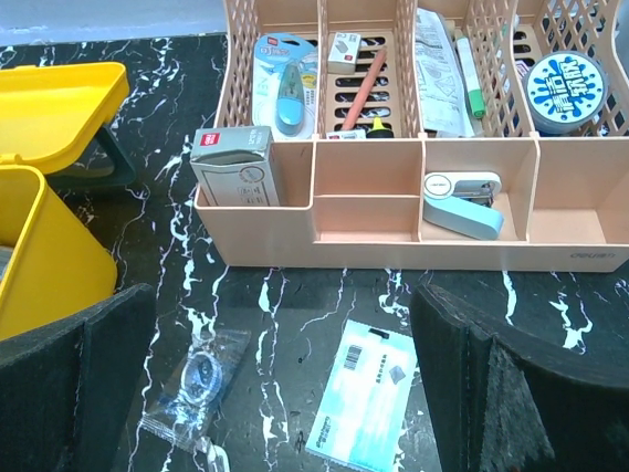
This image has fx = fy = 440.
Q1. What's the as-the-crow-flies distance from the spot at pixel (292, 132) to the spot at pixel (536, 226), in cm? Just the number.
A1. 23.8

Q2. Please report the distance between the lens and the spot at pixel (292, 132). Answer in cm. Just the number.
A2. 42.7

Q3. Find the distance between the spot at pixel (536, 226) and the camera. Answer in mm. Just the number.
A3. 377

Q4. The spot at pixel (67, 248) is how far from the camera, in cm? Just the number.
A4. 30.1

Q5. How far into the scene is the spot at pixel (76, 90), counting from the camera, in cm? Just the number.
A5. 40.8

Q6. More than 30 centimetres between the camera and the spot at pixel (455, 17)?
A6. yes

